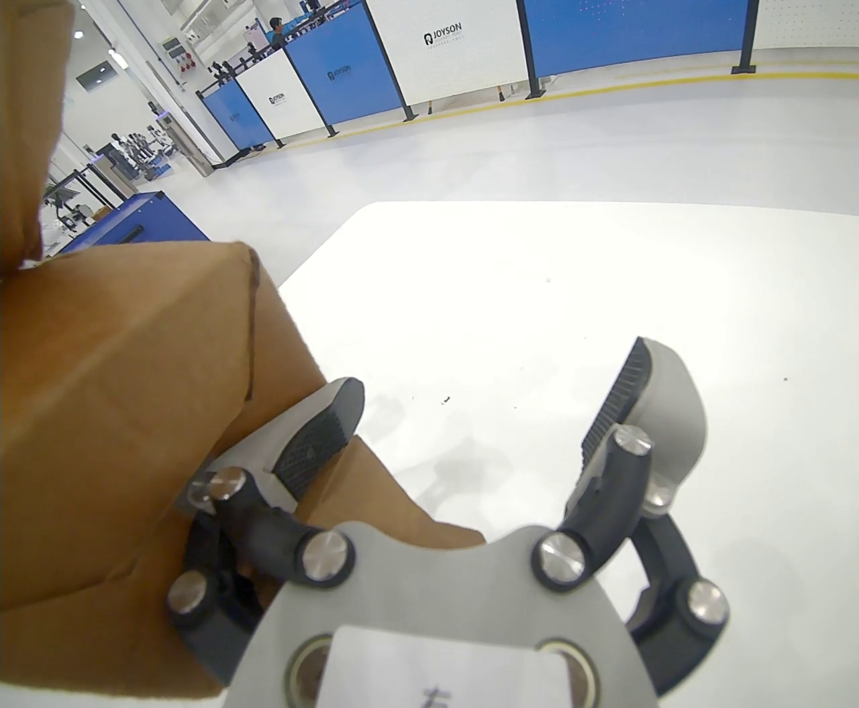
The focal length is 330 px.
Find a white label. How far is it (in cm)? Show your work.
Pixel: (380, 670)
Edges: (326, 667), (566, 667)
Span in the image = 566 - 326 = 240 px
Physical span ≈ 3.4 cm
Distance = focal length · physical span / span in the image = 330 · 3.4 / 240 = 4.7 cm
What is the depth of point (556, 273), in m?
0.439
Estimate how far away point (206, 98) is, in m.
4.356
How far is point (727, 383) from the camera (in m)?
0.287
